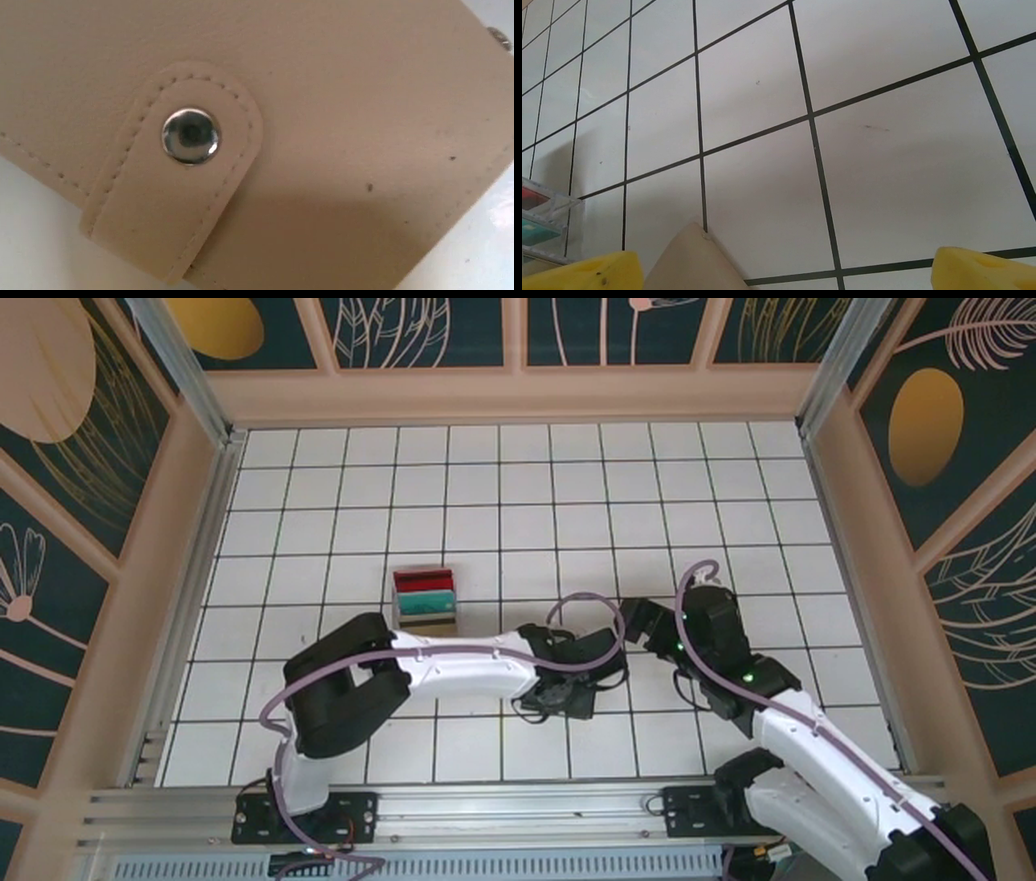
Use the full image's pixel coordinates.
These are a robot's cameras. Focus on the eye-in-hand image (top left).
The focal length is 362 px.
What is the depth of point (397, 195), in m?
0.07
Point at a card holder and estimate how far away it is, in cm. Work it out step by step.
Location: (289, 104)
Edges: (11, 160), (512, 160)
Size in the image = 512 - 11 = 501 px
Real size: about 9.2 cm
Depth = focal length * real size / size in the image = 362 * 9.2 / 501 = 6.6 cm
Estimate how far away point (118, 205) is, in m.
0.07
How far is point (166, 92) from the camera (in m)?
0.06
